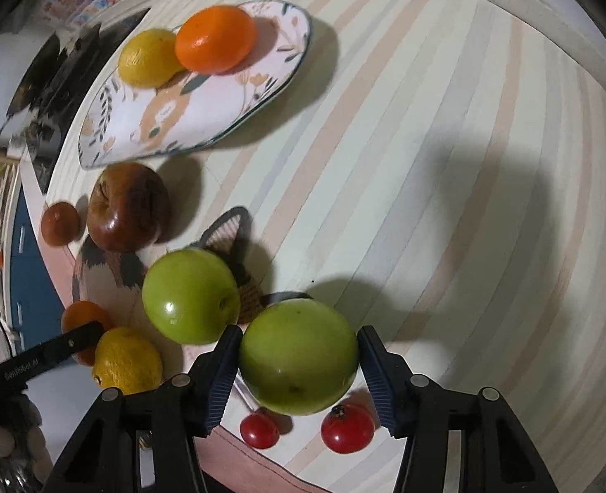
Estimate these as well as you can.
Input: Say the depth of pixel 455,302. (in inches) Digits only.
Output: 4.7
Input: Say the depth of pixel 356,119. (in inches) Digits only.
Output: 5.6
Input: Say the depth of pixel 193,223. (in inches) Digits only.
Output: 6.6
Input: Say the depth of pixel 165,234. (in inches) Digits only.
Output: 6.8
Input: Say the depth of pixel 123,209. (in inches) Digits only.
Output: 4.9
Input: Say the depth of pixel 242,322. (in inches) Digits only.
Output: 6.0
